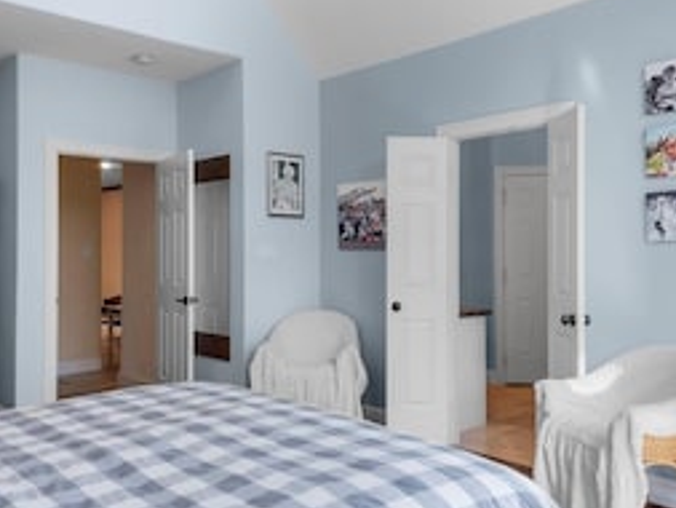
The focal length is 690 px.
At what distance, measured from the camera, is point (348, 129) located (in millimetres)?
5260

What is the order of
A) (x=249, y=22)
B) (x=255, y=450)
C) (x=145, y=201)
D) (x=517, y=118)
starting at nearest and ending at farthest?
1. (x=255, y=450)
2. (x=517, y=118)
3. (x=249, y=22)
4. (x=145, y=201)

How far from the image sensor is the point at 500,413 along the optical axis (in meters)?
5.38

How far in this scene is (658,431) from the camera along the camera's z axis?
278 cm

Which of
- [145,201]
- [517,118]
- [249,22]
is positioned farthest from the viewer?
[145,201]

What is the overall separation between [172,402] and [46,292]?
291 cm

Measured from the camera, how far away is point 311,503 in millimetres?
1480

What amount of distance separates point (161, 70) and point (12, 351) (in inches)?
90.4

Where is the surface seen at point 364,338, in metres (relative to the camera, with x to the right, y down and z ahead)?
(0.21, 0.62, 5.10)

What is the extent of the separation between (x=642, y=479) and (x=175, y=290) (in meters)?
3.65

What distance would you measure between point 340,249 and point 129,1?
2.24 metres

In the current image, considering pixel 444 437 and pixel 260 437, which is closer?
pixel 260 437

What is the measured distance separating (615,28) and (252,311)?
3.07 meters

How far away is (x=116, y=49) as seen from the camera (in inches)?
187

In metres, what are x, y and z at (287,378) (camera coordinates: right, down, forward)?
(-0.33, 0.84, 4.72)

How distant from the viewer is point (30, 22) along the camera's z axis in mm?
4212

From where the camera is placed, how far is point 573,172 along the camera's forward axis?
3676mm

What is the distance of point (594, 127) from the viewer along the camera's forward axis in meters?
3.65

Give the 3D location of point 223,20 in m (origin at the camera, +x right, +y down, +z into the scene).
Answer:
(-0.78, -1.63, 4.82)

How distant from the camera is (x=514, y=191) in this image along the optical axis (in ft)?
21.5

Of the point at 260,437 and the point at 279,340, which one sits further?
the point at 279,340

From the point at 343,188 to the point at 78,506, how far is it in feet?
12.8
